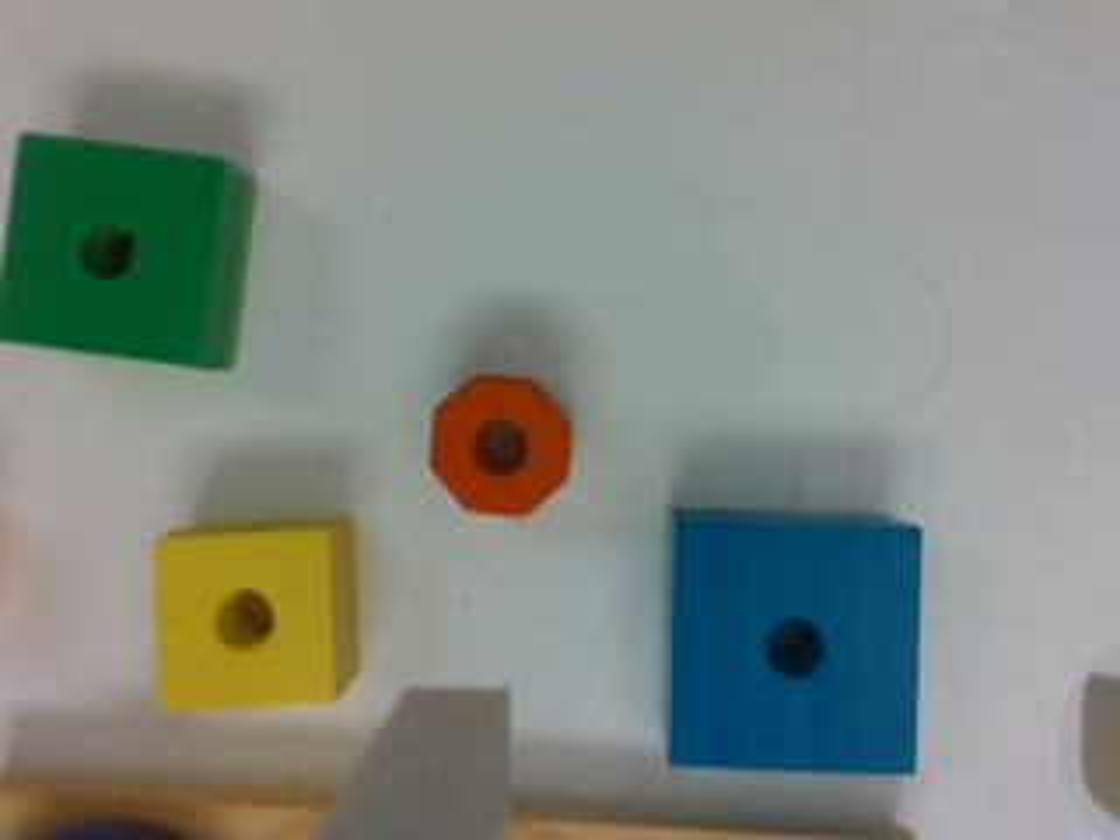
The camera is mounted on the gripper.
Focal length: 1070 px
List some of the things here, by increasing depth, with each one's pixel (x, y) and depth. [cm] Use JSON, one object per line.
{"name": "green square block", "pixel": [141, 253], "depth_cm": 30.6}
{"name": "blue square block", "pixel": [796, 638], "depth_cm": 32.3}
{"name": "wooden tray", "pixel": [29, 806], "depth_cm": 32.6}
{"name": "yellow square block", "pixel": [260, 614], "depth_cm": 32.6}
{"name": "orange octagonal block", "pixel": [498, 446], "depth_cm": 32.9}

